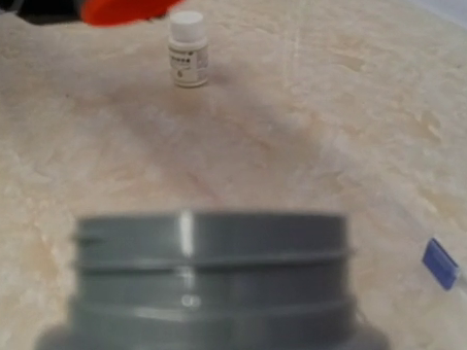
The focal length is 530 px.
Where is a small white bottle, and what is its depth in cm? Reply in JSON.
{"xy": [188, 41], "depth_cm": 42.4}
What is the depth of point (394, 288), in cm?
28.0
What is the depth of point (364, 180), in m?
0.351
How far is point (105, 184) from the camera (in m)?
0.354
